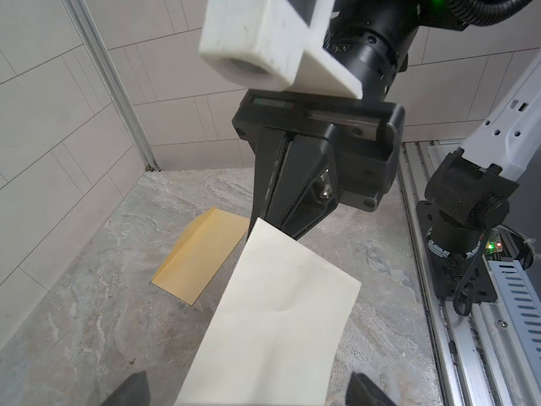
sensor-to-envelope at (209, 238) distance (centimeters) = 58.8
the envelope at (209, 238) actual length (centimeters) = 21.5
